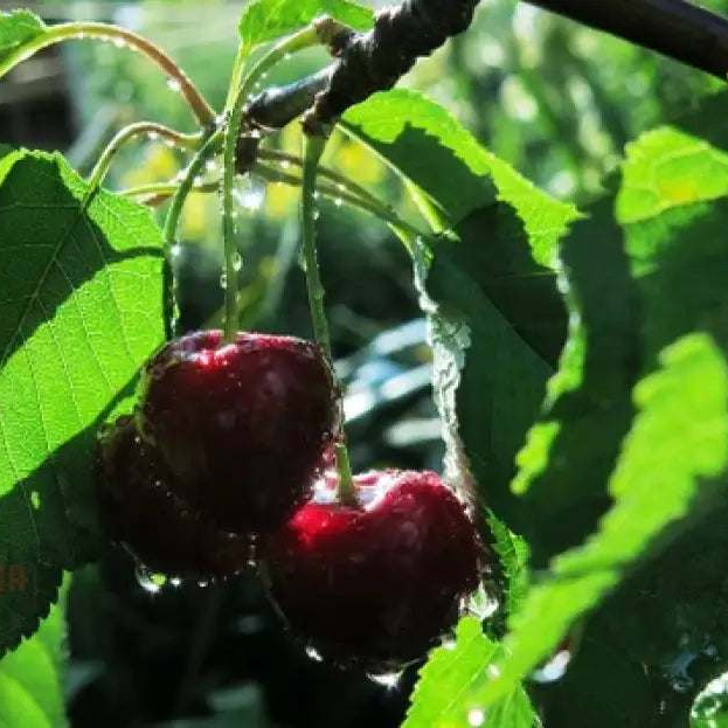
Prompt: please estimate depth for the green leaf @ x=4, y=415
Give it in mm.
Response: 264 millimetres.

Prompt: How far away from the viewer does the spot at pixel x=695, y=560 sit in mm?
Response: 229 millimetres.

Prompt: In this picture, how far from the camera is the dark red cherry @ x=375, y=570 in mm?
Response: 253 millimetres.

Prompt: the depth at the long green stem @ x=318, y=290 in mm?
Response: 261 millimetres.

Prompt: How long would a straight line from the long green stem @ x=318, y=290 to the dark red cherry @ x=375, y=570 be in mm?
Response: 33 millimetres.

